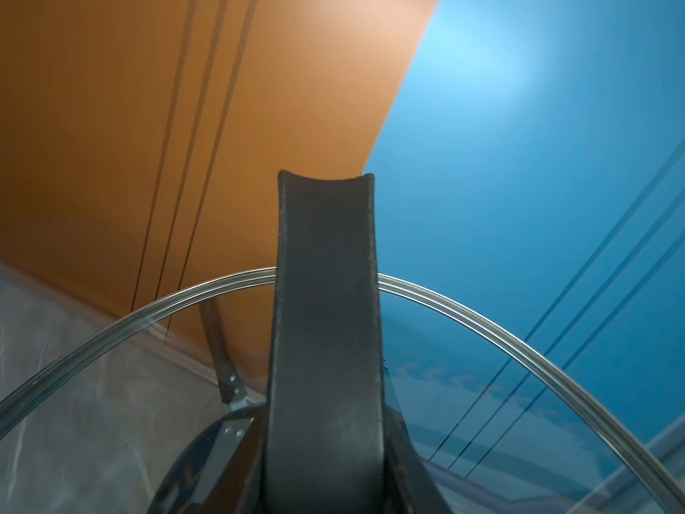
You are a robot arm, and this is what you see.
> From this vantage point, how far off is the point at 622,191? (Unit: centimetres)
38.2
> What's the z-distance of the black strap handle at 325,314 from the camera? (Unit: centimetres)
8.1
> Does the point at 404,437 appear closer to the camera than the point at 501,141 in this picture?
yes
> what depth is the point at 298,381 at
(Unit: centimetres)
7.4
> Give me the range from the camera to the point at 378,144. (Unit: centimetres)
38.8
